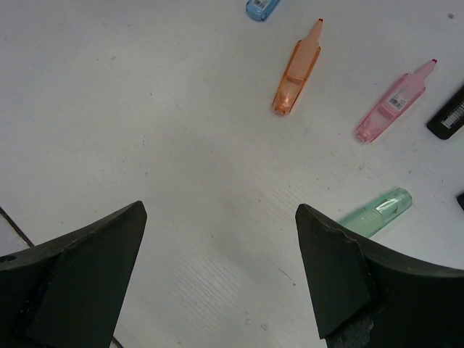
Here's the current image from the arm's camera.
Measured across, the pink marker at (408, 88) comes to 0.025 meters.
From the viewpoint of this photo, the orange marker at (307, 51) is 0.296 meters away.
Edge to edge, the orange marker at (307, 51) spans 0.024 meters.
